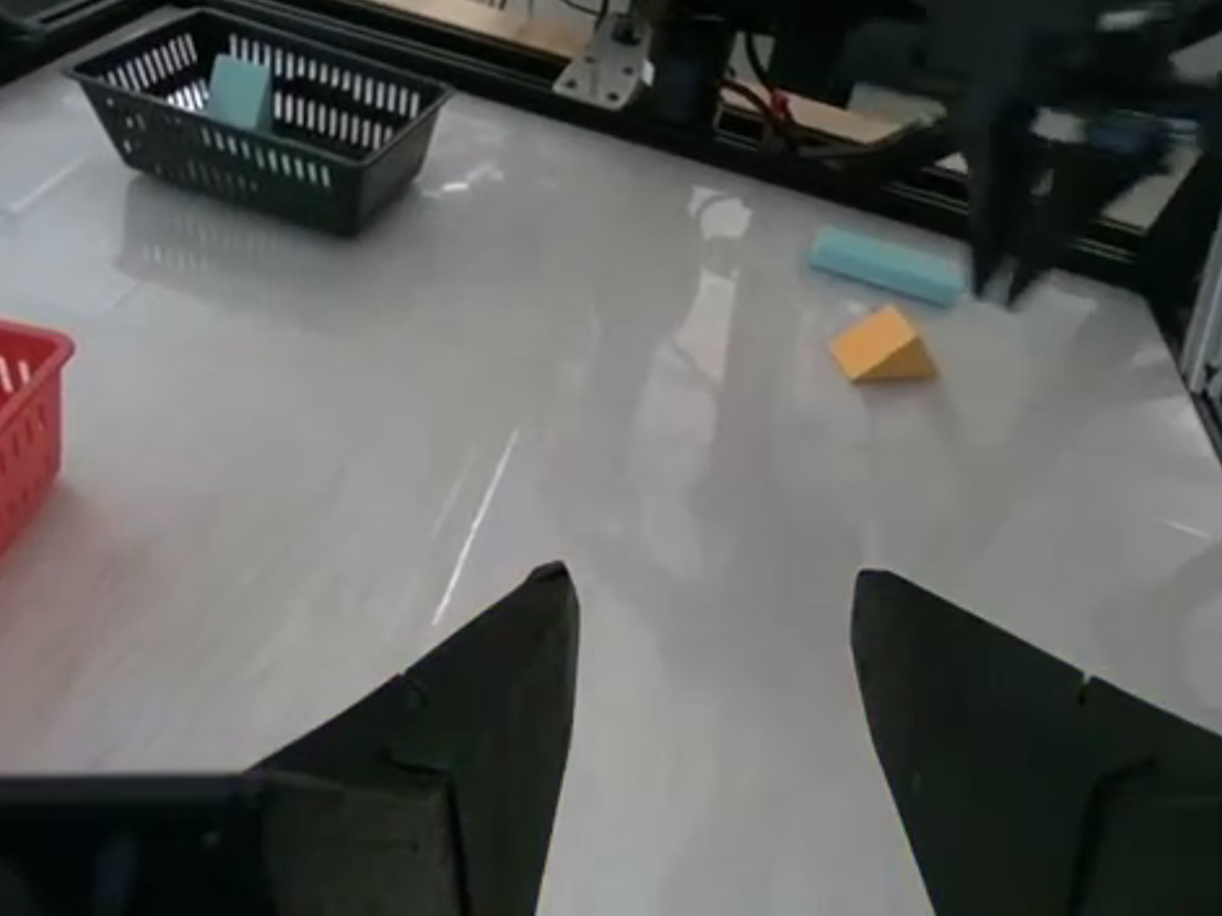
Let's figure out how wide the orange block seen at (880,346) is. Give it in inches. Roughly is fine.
2 inches.

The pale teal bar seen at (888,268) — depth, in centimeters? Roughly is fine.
51 centimeters.

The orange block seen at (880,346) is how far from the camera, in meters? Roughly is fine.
0.44 meters.

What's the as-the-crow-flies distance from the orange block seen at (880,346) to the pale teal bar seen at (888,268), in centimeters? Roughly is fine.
9 centimeters.

